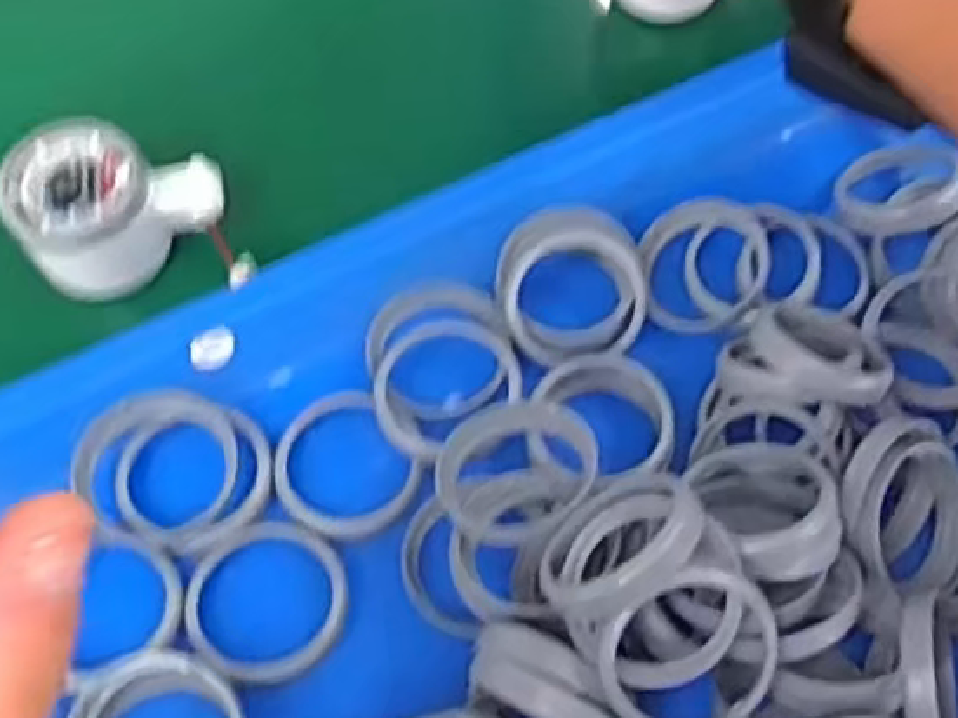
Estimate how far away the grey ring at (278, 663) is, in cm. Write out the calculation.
Opposite edges: (184, 601), (349, 601)
True size ≈ 6.2 cm
Apparent size = 349 - 184 = 165 px
Focal length ≈ 1130 px
Depth = focal length × true size / apparent size = 1130 × 6.2 / 165 = 42.5 cm
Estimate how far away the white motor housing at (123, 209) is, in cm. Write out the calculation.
Opposite edges: (0, 208), (225, 208)
True size ≈ 10.1 cm
Apparent size = 225 - 0 = 225 px
Depth = focal length × true size / apparent size = 1130 × 10.1 / 225 = 50.7 cm
